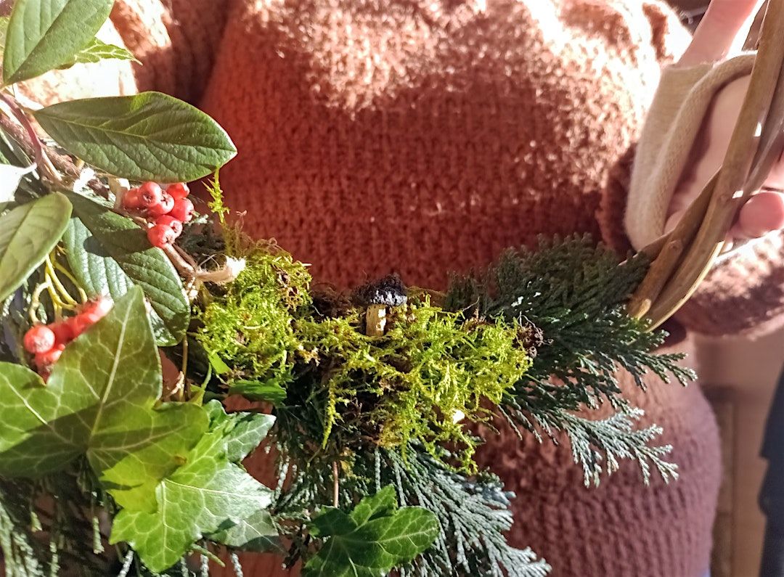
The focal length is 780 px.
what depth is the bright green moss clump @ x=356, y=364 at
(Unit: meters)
0.255 meters

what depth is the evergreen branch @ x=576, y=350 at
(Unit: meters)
0.300 meters

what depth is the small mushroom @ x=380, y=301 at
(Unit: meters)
0.264 meters

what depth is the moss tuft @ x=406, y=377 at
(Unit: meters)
0.256 meters

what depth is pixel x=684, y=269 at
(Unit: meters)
0.305 meters

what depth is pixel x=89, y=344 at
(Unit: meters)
0.212 meters

